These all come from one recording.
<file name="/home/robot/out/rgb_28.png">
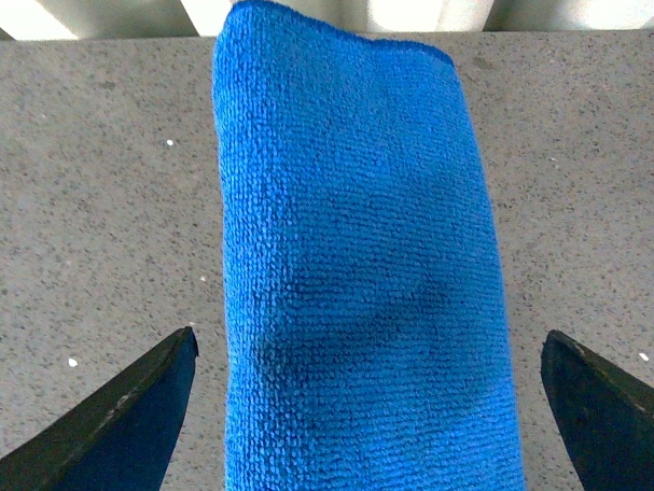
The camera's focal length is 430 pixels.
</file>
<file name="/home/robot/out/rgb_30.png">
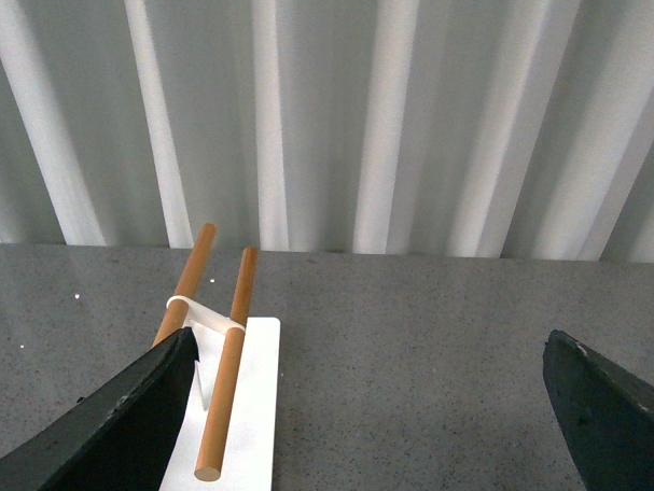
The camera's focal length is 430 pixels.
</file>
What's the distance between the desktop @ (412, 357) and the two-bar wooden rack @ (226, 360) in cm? 24.7
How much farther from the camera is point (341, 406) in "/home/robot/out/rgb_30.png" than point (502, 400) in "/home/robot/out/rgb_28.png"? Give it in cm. 27.2
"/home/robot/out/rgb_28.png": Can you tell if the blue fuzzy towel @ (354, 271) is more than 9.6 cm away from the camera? Yes.
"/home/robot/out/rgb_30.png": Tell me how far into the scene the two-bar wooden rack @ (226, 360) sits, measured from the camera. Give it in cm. 30.4
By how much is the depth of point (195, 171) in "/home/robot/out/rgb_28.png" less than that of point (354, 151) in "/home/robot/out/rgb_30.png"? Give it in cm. 29.3
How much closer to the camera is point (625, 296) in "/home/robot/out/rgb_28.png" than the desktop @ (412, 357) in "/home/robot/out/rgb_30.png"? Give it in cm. 20.9
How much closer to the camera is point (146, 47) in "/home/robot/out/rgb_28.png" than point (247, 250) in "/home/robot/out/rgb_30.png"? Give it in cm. 9.1
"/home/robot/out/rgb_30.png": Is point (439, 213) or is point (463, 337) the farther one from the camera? point (439, 213)
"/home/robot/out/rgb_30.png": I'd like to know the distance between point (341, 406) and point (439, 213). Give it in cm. 36.2
